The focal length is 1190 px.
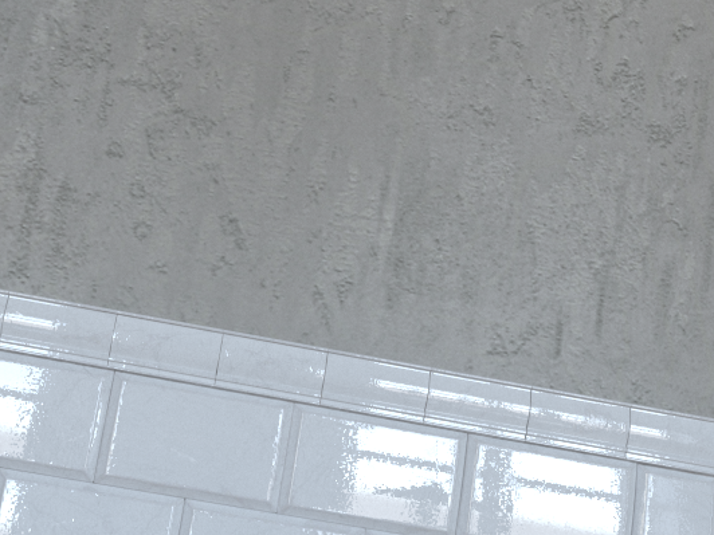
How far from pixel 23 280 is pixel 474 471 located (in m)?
0.52

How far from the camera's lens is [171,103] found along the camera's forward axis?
1348 millimetres

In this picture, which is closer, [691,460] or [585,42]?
[691,460]

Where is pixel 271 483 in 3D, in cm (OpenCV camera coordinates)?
(-9, 22, 121)

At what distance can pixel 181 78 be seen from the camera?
4.46ft

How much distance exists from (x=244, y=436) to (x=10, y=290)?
0.98 feet

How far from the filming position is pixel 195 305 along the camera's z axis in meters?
1.29

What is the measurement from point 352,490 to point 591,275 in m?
0.39

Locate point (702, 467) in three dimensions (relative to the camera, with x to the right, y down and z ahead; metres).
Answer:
(0.38, 0.22, 1.31)

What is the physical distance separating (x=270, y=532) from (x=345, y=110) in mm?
493

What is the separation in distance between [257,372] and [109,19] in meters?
0.45

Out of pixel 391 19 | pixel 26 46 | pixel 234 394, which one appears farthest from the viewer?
pixel 391 19

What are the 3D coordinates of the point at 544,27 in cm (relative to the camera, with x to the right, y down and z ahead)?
(22, -28, 146)

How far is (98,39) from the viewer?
1.35 meters

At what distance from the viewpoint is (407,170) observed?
138 cm

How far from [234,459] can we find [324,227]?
29cm

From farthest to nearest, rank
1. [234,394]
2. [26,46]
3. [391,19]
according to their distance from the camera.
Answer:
[391,19] > [26,46] > [234,394]

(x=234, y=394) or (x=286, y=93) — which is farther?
(x=286, y=93)

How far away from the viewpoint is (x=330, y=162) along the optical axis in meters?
1.36

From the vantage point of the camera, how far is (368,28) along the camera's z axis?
1.42 meters

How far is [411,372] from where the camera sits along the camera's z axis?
127cm

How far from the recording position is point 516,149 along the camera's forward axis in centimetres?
141

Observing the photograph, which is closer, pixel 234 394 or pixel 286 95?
pixel 234 394
